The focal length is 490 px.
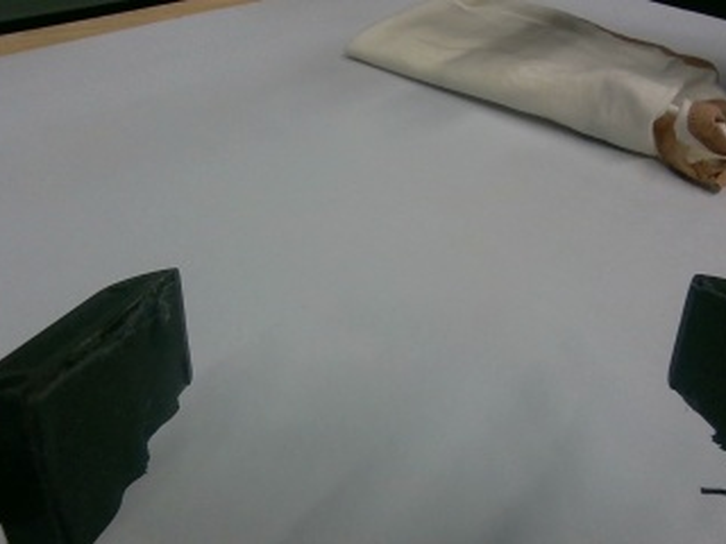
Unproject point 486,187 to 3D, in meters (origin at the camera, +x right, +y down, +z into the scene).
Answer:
(0.059, -0.040, 0.231)

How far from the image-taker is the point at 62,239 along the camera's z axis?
0.643ft

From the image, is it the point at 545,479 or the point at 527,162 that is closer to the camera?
the point at 545,479

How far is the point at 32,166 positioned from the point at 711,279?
0.263 m

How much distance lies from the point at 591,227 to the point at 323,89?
0.177 metres

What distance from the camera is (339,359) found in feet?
0.523

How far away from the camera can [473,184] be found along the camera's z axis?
0.232m

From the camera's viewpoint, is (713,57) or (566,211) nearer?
(566,211)

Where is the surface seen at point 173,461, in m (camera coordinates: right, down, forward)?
(-0.051, 0.051, 0.134)

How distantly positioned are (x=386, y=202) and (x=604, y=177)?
11.5 centimetres

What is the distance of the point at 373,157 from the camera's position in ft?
0.807

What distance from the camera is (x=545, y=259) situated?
197 mm

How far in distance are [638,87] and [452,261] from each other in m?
0.155

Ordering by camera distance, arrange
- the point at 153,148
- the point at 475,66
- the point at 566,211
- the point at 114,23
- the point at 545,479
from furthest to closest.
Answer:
the point at 114,23 → the point at 475,66 → the point at 153,148 → the point at 566,211 → the point at 545,479

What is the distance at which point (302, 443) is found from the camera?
5.47 inches

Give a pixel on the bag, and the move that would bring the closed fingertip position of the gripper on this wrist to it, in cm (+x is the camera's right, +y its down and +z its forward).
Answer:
[536, 69], offset (8.7, -12.6, 17.0)

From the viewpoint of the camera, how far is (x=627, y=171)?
24.8 centimetres

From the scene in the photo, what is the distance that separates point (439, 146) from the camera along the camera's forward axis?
0.257 metres
